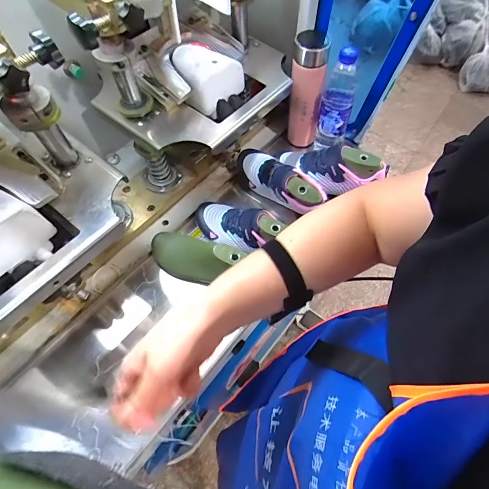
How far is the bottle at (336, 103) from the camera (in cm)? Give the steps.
Endpoints: (348, 44), (328, 146)
True span ≈ 20.8 cm
Span in the image = √((348 − 328)² + (146 − 44)²) = 104 px
Focal length ≈ 330 px
Depth = focal length × true span ÷ span in the image = 330 × 20.8 ÷ 104 = 66.0 cm
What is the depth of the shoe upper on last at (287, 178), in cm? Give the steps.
Endpoints: (239, 154), (326, 201)
True span ≈ 19.6 cm
Span in the image = √((326 − 239)² + (201 − 154)²) = 99 px
Depth = focal length × true span ÷ span in the image = 330 × 19.6 ÷ 99 = 65.3 cm
